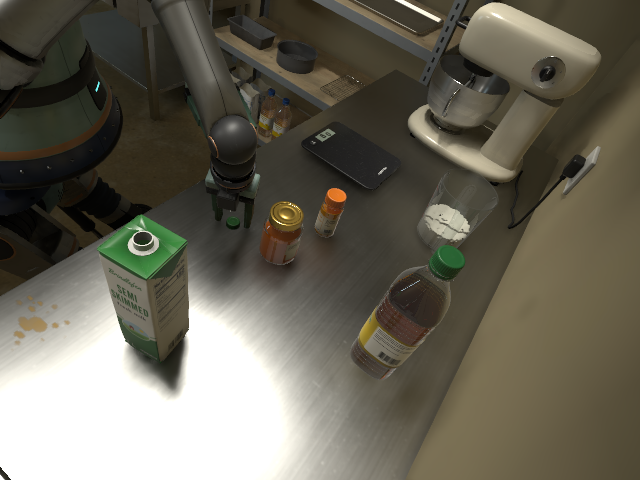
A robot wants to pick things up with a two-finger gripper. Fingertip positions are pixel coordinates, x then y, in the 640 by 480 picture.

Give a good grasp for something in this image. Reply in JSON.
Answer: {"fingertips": [[217, 226], [247, 221]]}

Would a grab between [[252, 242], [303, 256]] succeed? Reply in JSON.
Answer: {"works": false, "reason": "misses"}

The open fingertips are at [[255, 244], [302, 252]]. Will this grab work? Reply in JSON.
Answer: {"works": false, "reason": "misses"}

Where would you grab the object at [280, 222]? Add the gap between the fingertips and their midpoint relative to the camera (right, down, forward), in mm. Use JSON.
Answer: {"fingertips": [[258, 220], [308, 232]], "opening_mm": 90, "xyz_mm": [-64, -24, 706]}

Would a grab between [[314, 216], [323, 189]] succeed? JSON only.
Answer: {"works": false, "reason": "slips"}

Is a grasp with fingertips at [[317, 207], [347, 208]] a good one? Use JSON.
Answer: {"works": true}

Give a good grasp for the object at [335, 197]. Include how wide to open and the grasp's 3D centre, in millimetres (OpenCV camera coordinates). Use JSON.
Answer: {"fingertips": [[317, 202], [347, 212]], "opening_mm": 61, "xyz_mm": [25, -63, 771]}

